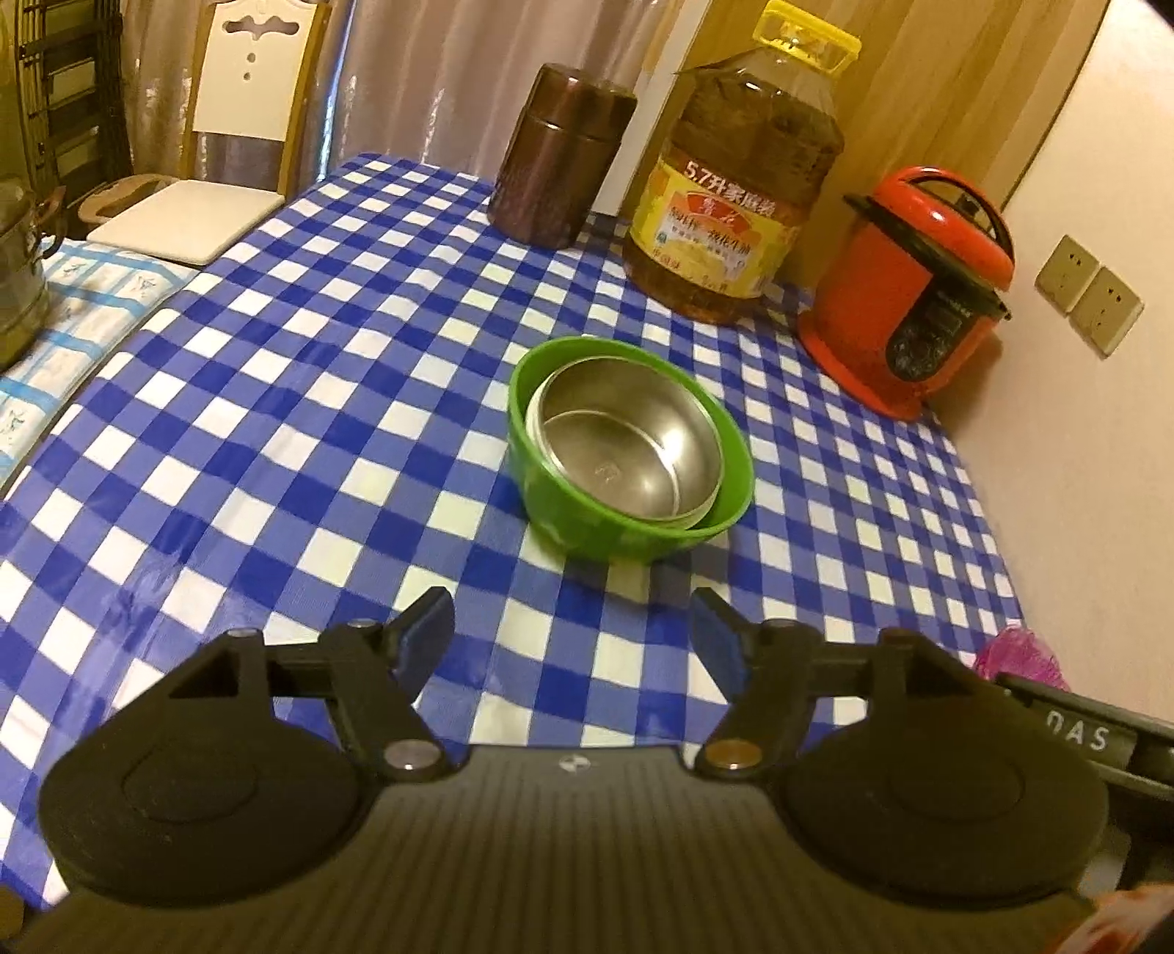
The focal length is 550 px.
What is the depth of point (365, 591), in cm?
25.9
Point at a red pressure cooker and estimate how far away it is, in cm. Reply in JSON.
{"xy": [907, 303], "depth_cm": 48.2}
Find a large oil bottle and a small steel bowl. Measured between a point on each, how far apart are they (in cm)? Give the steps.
Large oil bottle: pixel (731, 190), depth ~ 45.3 cm
Small steel bowl: pixel (629, 435), depth ~ 35.9 cm
Offset across the image ~ 26.3 cm
Depth offset = 45.3 - 35.9 = 9.4 cm
Distance = sqrt(offset across the image**2 + depth offset**2) = sqrt(26.3**2 + 9.4**2) = 27.9 cm
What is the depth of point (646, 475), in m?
0.342
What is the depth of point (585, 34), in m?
1.096
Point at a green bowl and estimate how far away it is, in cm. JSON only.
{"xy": [593, 531], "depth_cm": 26.7}
